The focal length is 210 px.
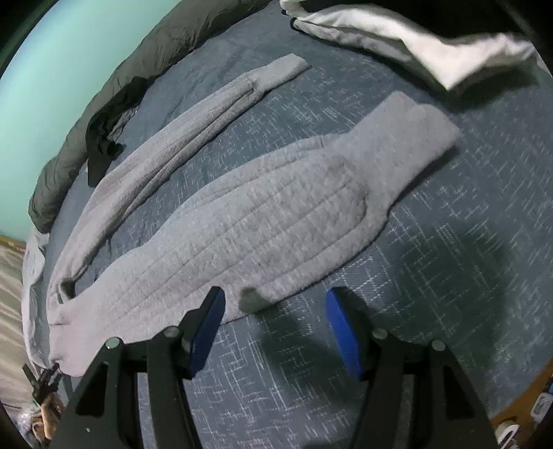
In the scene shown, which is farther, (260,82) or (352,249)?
(260,82)

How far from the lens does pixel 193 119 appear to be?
0.832 feet

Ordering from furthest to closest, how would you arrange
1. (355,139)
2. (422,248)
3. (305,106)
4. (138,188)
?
1. (138,188)
2. (305,106)
3. (355,139)
4. (422,248)

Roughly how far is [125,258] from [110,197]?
9.30 inches

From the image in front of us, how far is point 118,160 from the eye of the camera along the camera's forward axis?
1.394 ft

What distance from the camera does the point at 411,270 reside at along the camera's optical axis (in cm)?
10.6

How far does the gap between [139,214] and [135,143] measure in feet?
0.889

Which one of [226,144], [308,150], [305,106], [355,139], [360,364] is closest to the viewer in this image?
[360,364]

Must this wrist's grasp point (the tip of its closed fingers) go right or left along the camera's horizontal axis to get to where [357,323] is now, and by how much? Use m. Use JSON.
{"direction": "right", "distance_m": 0.033}

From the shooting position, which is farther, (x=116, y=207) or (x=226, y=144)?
(x=116, y=207)

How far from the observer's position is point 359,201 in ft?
0.397

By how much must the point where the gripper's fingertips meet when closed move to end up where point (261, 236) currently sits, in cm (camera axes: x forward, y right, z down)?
(0.6, -1.1, -3.7)

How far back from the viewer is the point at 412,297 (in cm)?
9.9

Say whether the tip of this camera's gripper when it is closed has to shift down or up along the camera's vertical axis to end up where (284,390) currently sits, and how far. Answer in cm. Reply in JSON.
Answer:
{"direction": "down", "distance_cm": 6.3}

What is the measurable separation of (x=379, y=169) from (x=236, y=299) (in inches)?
5.15

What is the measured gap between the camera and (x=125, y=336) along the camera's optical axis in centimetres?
18.7

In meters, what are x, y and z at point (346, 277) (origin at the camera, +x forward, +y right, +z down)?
(0.122, 0.042, 0.025)

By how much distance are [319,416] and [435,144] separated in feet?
0.618

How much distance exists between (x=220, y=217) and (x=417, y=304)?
5.51 inches

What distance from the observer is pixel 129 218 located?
0.294 metres

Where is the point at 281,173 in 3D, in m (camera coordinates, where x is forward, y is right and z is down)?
(0.136, 0.003, -0.042)

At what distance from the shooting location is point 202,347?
0.077m

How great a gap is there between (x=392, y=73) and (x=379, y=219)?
18.4 centimetres

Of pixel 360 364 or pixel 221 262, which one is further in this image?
pixel 221 262

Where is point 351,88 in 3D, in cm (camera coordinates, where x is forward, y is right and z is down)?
(17.2, 7.8, -15.5)

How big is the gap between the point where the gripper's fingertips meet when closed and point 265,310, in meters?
0.018

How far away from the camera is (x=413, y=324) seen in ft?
0.306
